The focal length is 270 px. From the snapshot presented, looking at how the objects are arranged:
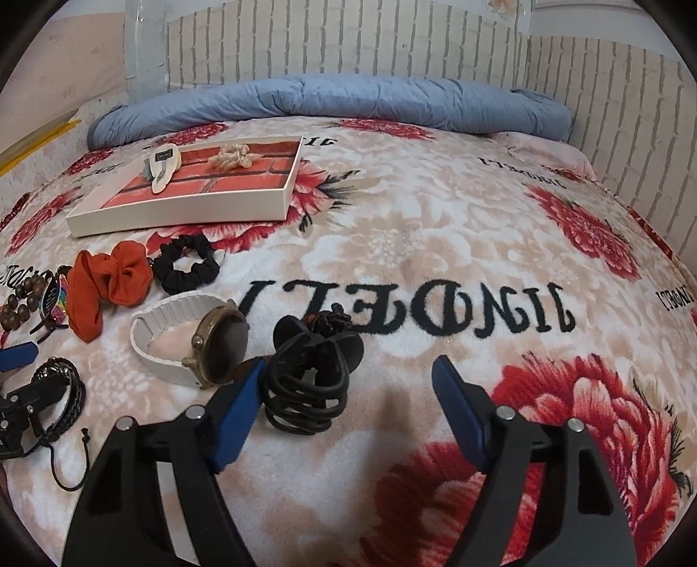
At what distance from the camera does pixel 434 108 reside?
688 mm

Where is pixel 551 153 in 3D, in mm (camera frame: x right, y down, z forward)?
(674, -444, 625)

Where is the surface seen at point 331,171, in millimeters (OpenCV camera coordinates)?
(-27, -167, 368)

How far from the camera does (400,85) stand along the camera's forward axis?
70.7 cm

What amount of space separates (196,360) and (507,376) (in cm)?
17.4

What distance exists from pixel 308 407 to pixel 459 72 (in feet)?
4.74

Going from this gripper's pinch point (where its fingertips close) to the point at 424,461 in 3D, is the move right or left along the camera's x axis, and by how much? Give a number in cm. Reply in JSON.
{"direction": "right", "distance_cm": 3.4}

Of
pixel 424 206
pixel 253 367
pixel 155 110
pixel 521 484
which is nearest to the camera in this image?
pixel 521 484

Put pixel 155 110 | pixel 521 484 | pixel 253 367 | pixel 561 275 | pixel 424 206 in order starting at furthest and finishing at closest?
1. pixel 155 110
2. pixel 424 206
3. pixel 561 275
4. pixel 253 367
5. pixel 521 484

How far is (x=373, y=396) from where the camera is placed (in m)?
0.13

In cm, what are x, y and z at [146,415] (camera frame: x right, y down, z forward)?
(-10.9, 6.9, 10.1)

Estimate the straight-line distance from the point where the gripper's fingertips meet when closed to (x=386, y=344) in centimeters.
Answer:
3.6

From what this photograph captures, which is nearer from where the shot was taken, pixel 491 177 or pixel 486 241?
pixel 486 241

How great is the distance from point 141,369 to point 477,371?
203 millimetres

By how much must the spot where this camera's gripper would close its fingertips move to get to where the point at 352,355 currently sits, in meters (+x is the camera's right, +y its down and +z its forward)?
(0.000, -0.002, 0.001)

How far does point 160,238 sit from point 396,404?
0.885 feet

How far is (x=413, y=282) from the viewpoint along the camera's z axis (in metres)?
0.20

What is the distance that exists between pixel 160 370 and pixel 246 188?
0.851ft

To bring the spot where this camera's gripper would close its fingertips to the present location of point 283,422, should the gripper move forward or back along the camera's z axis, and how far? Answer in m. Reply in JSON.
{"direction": "back", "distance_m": 0.018}

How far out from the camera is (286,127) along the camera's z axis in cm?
58.7

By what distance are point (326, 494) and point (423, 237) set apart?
0.728ft

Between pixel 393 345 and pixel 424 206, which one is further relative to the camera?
pixel 424 206

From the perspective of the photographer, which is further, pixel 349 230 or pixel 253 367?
pixel 349 230

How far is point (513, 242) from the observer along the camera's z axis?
10.06 inches

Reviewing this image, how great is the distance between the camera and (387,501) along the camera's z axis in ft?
0.28

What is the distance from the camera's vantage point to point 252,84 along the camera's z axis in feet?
2.22

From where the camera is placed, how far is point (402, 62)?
2.944 ft
